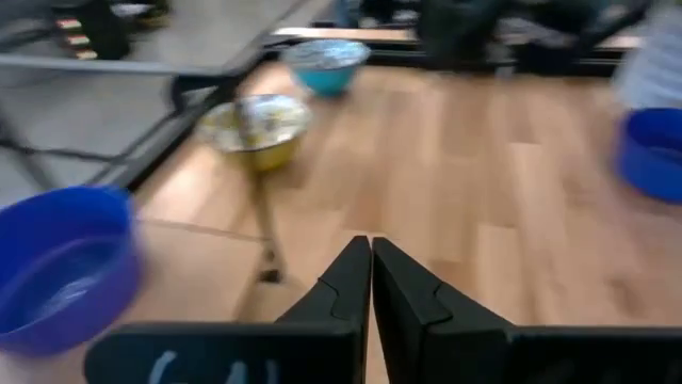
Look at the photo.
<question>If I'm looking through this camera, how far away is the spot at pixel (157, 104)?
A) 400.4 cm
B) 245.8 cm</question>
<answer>B</answer>
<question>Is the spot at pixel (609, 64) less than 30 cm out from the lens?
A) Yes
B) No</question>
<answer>B</answer>
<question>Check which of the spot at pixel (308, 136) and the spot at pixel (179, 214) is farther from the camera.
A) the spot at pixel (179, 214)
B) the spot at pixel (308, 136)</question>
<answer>B</answer>
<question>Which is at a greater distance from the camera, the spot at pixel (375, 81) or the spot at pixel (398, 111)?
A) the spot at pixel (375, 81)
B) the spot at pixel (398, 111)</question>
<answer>A</answer>
